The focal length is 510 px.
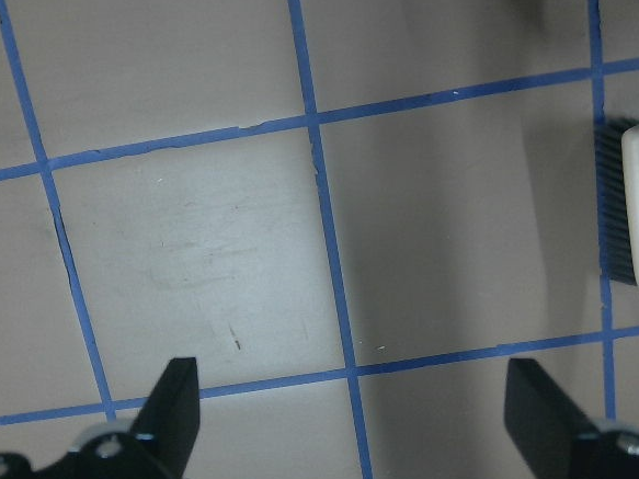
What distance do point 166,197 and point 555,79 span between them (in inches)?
13.68

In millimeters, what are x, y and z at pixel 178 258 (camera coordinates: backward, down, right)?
(-465, 17, -128)

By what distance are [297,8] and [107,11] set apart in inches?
6.15

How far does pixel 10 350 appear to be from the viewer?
0.488 meters

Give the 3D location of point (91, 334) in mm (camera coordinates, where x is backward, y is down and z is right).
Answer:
(-483, 90, -214)

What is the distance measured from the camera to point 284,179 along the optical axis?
1.470 feet

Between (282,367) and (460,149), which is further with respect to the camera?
(282,367)

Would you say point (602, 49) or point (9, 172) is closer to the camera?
point (602, 49)

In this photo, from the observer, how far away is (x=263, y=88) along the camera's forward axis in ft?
1.412

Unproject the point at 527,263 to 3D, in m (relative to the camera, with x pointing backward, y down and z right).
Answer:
(-0.462, 0.022, 0.187)

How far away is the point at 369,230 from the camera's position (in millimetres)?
457

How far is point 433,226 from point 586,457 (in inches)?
14.19

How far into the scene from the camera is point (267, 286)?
18.52 inches

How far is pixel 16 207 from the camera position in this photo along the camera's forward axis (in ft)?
1.495

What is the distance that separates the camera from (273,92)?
43.1 cm

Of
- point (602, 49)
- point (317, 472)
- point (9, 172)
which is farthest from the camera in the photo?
point (317, 472)

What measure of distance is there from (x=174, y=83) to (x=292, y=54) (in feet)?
0.335

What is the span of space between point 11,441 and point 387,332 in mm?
388

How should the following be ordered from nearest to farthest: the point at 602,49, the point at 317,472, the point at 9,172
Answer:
the point at 602,49, the point at 9,172, the point at 317,472

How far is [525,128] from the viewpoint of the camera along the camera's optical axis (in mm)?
436

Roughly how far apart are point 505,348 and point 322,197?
22.2 centimetres

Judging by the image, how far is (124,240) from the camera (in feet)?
1.515
